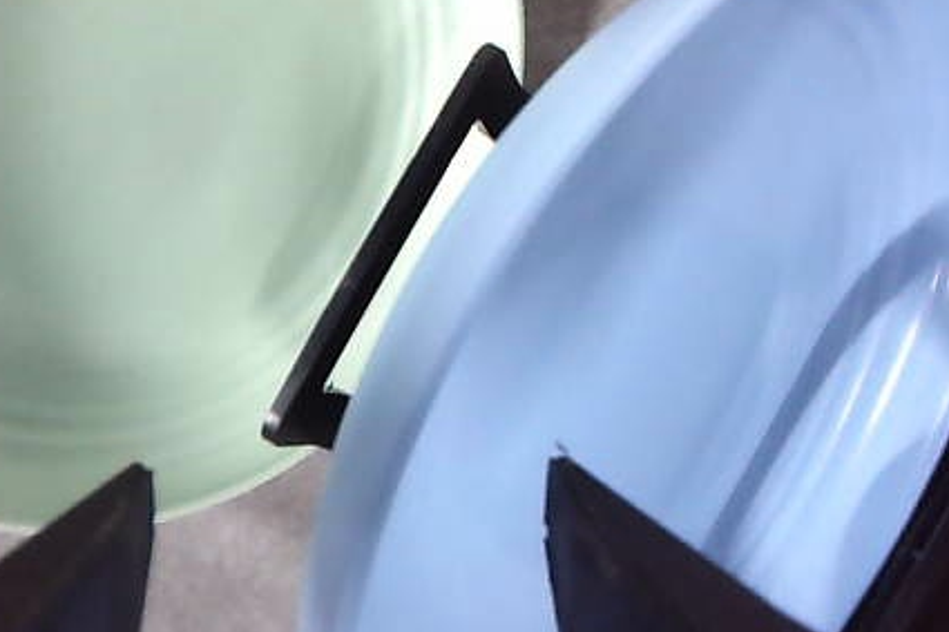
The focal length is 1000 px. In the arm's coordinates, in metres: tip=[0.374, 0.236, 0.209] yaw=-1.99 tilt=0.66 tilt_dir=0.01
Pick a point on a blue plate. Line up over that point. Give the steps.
Blue plate: pixel (720, 273)
Where the gripper would land: (351, 495)
Gap right in the picture ≈ 0.049 m
Gap up in the picture ≈ 0.042 m
Picture right, in the arm's axes = (cos(yaw), sin(yaw)) = (cos(-1.99), sin(-1.99)) = (-0.407, -0.913)
Picture up, in the arm's axes = (-sin(yaw), cos(yaw)) = (0.913, -0.407)
Move = gap right × picture right + gap up × picture up = 0.049 × (-0.407, -0.913) + 0.042 × (0.913, -0.407) = (0.018, -0.062) m
Goal = tip + move = (0.374, 0.236) + (0.018, -0.062) = (0.392, 0.174) m
Distance to move = √(0.018² + (-0.062)²) = 0.065 m
Already lined up (within 0.02 m)? 0.065 ≥ 0.02, so no
